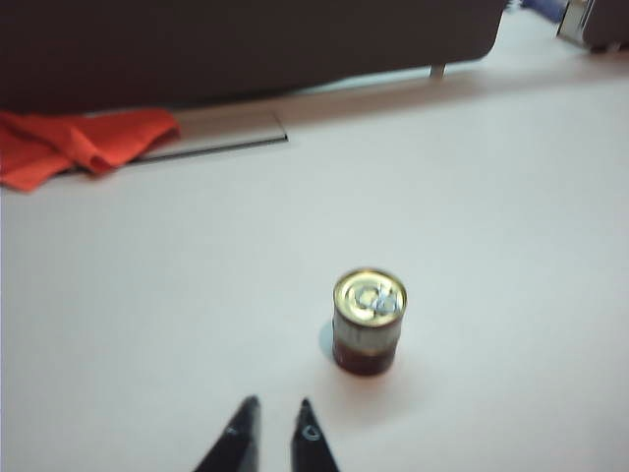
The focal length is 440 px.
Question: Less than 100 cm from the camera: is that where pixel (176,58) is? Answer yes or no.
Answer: Yes.

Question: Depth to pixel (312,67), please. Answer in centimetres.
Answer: Approx. 70.2 cm.

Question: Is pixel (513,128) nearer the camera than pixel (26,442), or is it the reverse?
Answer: Pixel (26,442).

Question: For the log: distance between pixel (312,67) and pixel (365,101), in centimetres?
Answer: Approx. 10.0 cm.

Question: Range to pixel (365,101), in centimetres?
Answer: Approx. 72.3 cm.

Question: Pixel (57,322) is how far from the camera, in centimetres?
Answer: Approx. 39.5 cm.

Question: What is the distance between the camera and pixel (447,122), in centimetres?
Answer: Approx. 67.3 cm.

